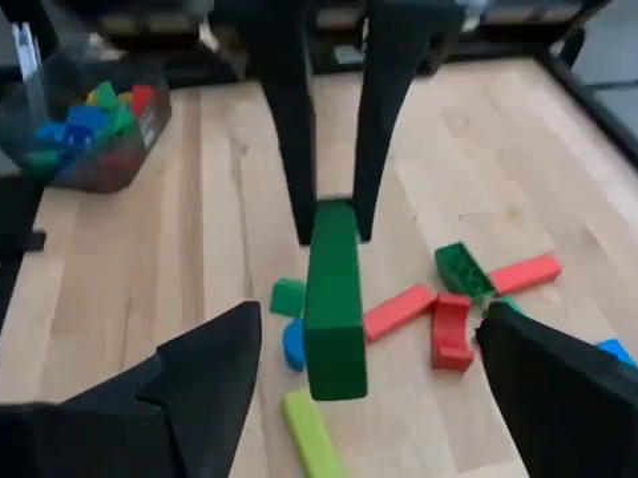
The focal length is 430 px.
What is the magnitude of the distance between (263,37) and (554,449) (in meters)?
0.133

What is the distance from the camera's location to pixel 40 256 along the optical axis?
1.508 ft

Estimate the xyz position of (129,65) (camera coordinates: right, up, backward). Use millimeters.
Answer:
(-263, 241, -606)

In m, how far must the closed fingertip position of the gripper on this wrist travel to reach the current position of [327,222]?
0.044

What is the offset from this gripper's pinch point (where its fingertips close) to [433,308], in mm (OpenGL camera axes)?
(94, -46, -291)

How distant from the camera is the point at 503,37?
181 millimetres

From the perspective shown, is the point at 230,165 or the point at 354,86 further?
the point at 354,86

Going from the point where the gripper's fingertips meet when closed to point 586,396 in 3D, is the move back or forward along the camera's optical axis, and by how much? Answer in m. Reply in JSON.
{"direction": "back", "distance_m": 0.042}

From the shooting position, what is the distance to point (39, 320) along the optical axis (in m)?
0.412

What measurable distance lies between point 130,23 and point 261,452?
30.3cm

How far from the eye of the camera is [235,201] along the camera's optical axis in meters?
0.508

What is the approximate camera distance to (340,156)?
0.556 meters

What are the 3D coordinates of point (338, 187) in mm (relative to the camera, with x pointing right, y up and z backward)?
(24, 62, -519)

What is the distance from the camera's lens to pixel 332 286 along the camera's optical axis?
0.367ft

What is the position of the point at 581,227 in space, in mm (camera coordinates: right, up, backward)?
(298, 13, -475)

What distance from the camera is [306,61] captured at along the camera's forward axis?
142 mm

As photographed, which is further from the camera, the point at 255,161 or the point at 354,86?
the point at 354,86

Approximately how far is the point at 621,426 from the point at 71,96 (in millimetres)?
688

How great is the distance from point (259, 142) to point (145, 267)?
225mm

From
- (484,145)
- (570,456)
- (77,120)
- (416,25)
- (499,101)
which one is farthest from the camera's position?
(499,101)

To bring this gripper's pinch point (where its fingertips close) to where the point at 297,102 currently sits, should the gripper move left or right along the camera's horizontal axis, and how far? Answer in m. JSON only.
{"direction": "left", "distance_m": 0.022}

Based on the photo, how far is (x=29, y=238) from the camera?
46.7 centimetres

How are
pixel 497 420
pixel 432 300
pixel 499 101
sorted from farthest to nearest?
pixel 499 101, pixel 432 300, pixel 497 420

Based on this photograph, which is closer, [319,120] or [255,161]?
[255,161]

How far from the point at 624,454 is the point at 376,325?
1.085 ft

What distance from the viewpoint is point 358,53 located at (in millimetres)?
675
